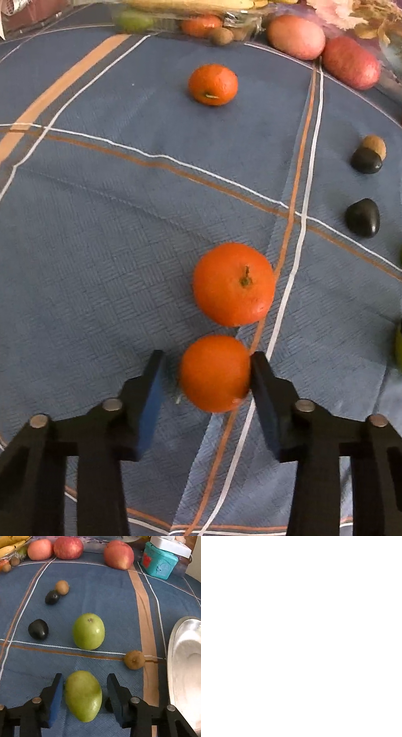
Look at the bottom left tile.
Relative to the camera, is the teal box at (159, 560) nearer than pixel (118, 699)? no
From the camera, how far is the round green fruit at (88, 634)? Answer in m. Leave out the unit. 0.128
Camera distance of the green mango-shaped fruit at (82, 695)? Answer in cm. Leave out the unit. 10.4
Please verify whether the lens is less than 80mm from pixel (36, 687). no
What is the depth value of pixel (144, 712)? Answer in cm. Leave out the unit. 6.4
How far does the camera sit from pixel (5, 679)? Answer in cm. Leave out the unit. 12.0
